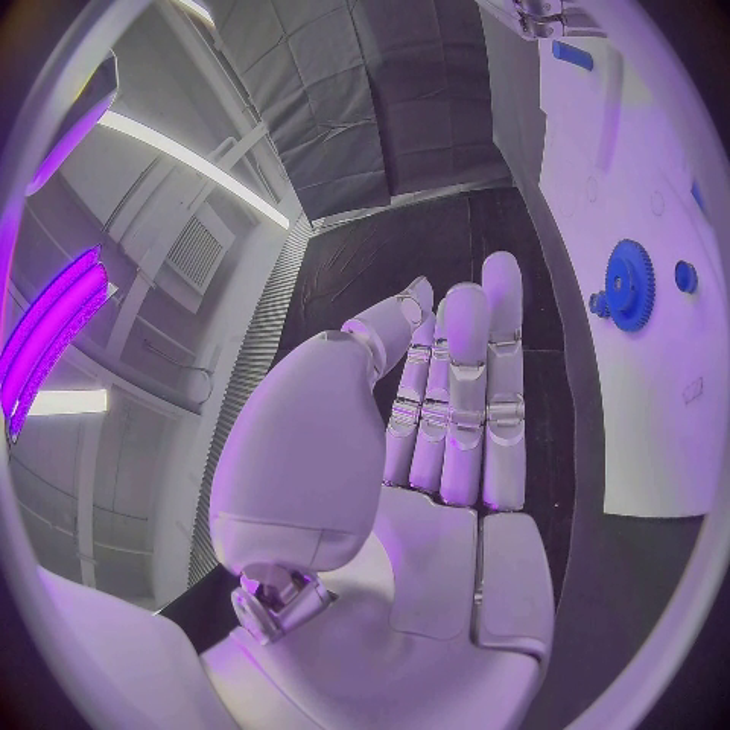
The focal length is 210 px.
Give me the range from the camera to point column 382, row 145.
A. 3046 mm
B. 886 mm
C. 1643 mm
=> B
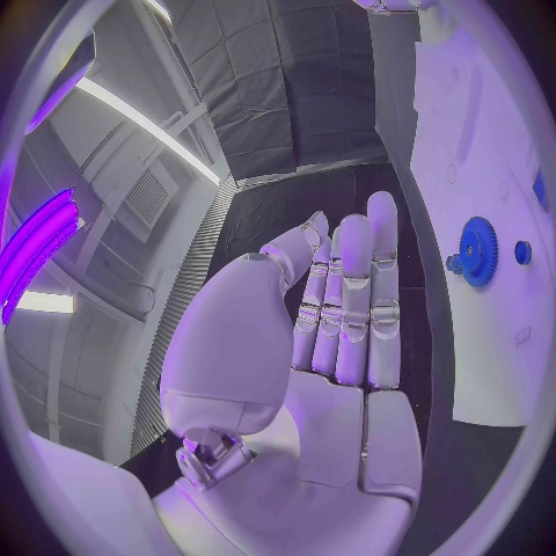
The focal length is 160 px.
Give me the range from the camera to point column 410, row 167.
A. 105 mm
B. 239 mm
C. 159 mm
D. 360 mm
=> B
